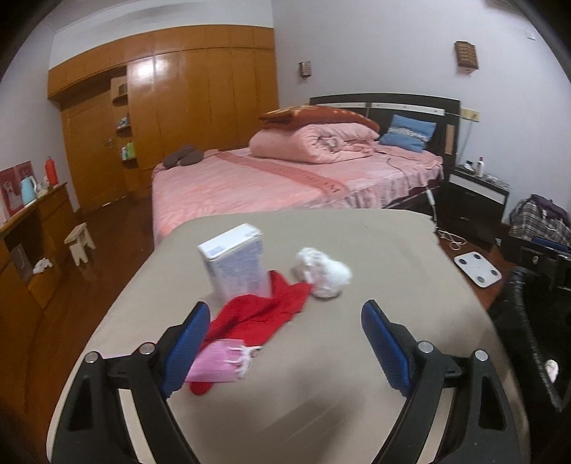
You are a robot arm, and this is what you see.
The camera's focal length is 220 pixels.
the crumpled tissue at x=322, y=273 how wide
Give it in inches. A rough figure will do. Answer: about 2 in
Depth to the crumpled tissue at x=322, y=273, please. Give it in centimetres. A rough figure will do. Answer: about 25 cm
